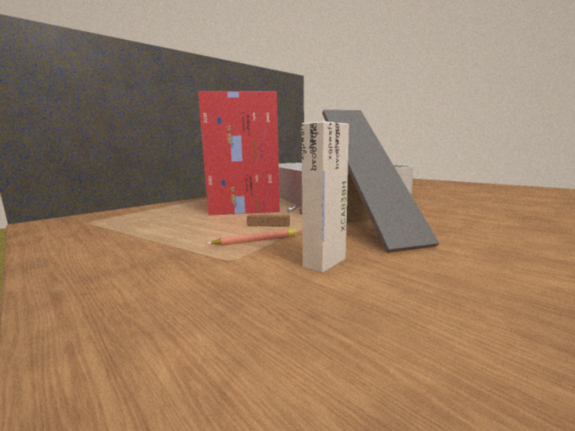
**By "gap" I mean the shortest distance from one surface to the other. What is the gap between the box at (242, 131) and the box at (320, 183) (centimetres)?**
21.6

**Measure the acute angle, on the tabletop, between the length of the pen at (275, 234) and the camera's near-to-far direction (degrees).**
70

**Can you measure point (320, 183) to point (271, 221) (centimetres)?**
18.2

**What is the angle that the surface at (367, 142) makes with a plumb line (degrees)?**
49

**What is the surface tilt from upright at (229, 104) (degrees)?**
0

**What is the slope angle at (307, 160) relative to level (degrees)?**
90

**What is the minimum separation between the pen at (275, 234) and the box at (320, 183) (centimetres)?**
6.9

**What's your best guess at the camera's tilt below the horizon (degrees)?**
13

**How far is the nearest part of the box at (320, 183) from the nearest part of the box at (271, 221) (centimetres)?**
11.7

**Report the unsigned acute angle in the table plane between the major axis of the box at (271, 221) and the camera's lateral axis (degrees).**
7

